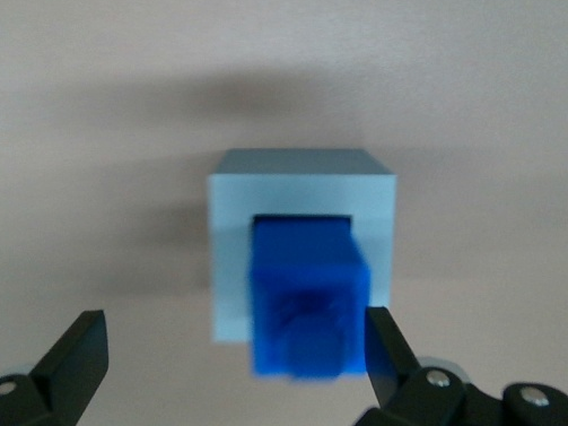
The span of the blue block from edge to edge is forty-six millimetres.
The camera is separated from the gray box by two hundred fifteen millimetres.
